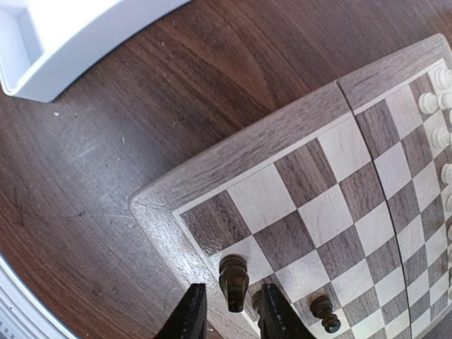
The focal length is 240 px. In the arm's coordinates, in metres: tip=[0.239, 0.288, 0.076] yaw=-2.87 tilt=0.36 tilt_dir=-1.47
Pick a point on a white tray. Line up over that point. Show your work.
White tray: pixel (52, 39)
Where the gripper would land: (231, 277)
Gap right in the picture ≈ -0.134 m
Gap up in the picture ≈ 0.153 m
Picture right, in the arm's axes = (cos(yaw), sin(yaw)) = (cos(-2.87), sin(-2.87)) = (-0.963, -0.268)
Picture up, in the arm's axes = (-sin(yaw), cos(yaw)) = (0.268, -0.963)
Move = gap right * picture right + gap up * picture up = -0.134 * (-0.963, -0.268) + 0.153 * (0.268, -0.963) = (0.170, -0.111) m
Target = tip + move = (0.239, 0.288) + (0.170, -0.111) = (0.409, 0.177) m
Distance to move = sqrt(0.170^2 + (-0.111)^2) = 0.203 m
Lined up already (within 0.02 m)? 0.203 >= 0.02, so no
